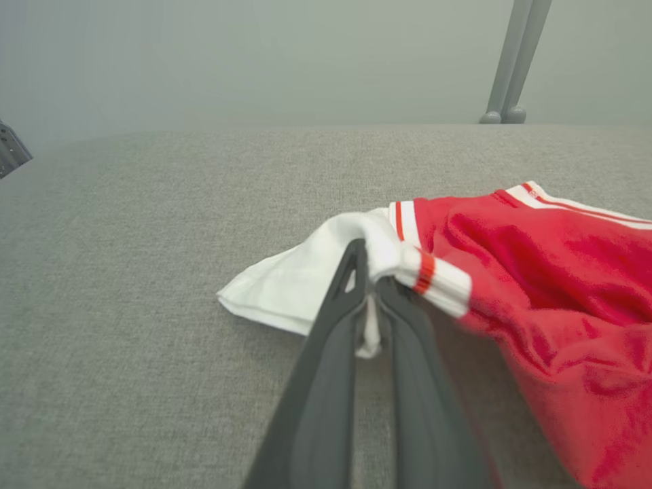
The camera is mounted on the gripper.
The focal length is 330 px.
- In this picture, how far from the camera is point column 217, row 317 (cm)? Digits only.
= 17.8
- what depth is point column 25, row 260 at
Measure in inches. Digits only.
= 8.8
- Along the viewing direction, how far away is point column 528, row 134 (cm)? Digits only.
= 29.1
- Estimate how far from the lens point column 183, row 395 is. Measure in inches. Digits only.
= 6.0
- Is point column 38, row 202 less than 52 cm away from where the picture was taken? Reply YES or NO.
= YES
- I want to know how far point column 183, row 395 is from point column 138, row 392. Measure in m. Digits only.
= 0.021
